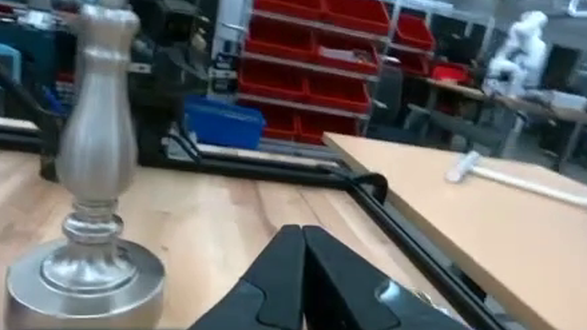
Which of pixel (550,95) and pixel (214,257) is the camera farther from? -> Pixel (550,95).
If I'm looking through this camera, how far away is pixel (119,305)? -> 12.6 in.
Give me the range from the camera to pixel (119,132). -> 12.1 in.
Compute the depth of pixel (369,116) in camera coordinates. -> 144.8 in.
